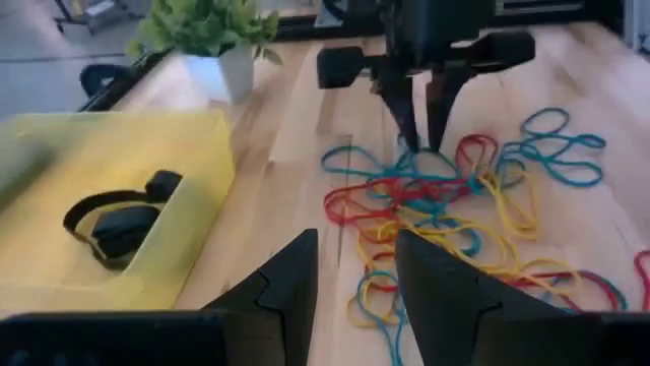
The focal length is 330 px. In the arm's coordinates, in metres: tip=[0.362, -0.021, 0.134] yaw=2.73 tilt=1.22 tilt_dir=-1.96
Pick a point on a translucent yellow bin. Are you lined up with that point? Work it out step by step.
Translucent yellow bin: pixel (73, 156)
Going straight down, the gripper lands: below the image
Error right in the image ≈ -0.311 m
Error up in the image ≈ 0.235 m
Image right, in the arm's axes = (cos(yaw), sin(yaw)) = (cos(2.73), sin(2.73)) = (-0.916, 0.400)
Image up, in the arm's axes = (-sin(yaw), cos(yaw)) = (-0.400, -0.916)
Move = error right × image right + error up × image up = -0.311 × (-0.916, 0.400) + 0.235 × (-0.400, -0.916) = (0.191, -0.340) m
Goal = tip + move = (0.362, -0.021) + (0.191, -0.340) = (0.553, -0.361) m
Distance to move = √(0.191² + (-0.340)²) = 0.390 m
Lined up (within 0.02 m)? 0.390 ≥ 0.02, so no
